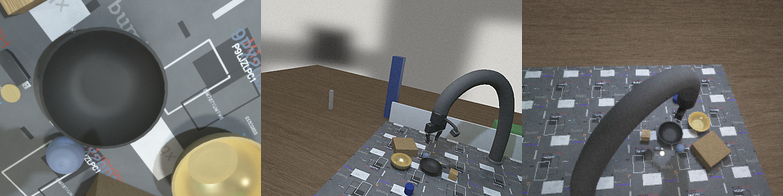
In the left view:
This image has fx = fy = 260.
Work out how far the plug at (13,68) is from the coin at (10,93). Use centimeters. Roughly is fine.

About 3 cm.

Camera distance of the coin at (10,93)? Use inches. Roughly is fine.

That's 11 in.

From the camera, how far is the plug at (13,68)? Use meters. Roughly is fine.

Looks like 0.26 m.

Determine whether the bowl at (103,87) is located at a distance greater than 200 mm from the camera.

Yes

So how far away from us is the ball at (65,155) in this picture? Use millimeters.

Roughly 259 mm from the viewpoint.

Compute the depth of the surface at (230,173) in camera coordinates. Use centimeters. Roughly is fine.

Around 32 cm.

